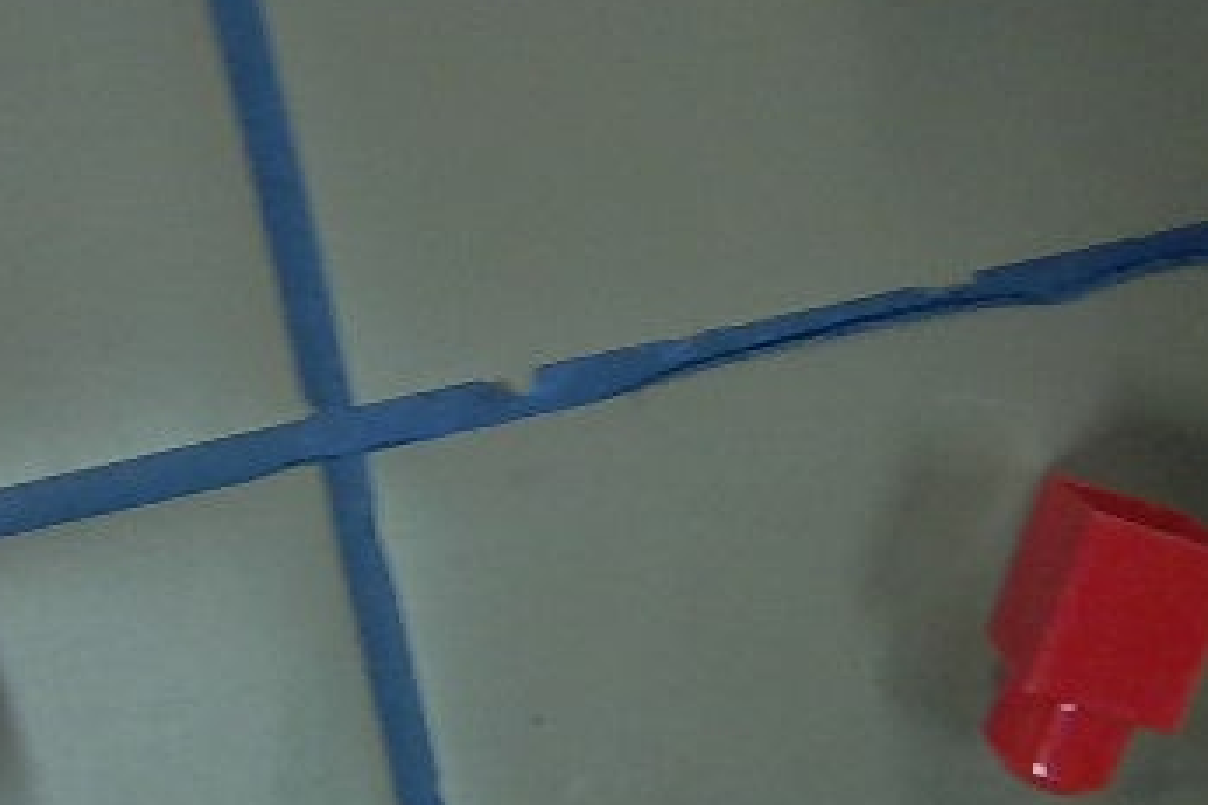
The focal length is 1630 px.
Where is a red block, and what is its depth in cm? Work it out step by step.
Location: (1115, 593)
Opposite edges: (999, 605), (1194, 683)
Size in the image = sqrt((1194 - 999)^2 + (683 - 605)^2) = 210 px
Actual size ≈ 3.9 cm
Distance from the camera = focal length * actual size / size in the image = 1630 * 3.9 / 210 = 30.3 cm
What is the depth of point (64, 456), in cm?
33.1
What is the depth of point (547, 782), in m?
0.344
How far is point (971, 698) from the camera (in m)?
0.340
